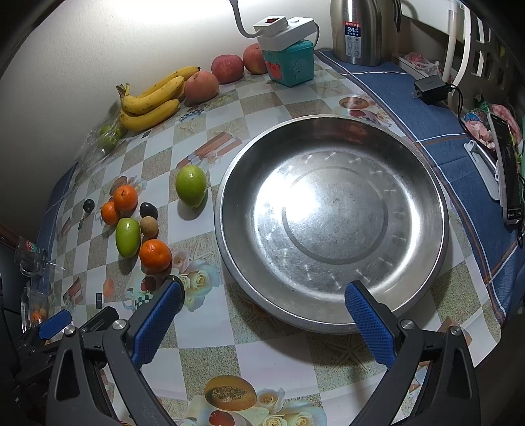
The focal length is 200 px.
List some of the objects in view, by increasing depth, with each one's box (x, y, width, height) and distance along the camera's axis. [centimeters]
- round metal basin: [215, 115, 234, 219], 20.5 cm
- green fruit: [116, 218, 25, 40], 21.3 cm
- green fruit: [175, 165, 31, 43], 21.4 cm
- black oval fruit: [139, 202, 19, 18], 23.2 cm
- teal plastic box: [262, 40, 53, 47], 26.7 cm
- black oval fruit: [83, 199, 12, 15], 29.3 cm
- pink peach: [184, 71, 35, 33], 31.1 cm
- yellow banana: [117, 76, 67, 38], 31.8 cm
- pink peach: [243, 43, 24, 31], 32.3 cm
- yellow banana: [137, 66, 63, 32], 32.7 cm
- yellow banana: [119, 99, 60, 32], 34.4 cm
- green fruit: [96, 135, 22, 16], 35.9 cm
- green fruit: [115, 124, 11, 15], 37.4 cm

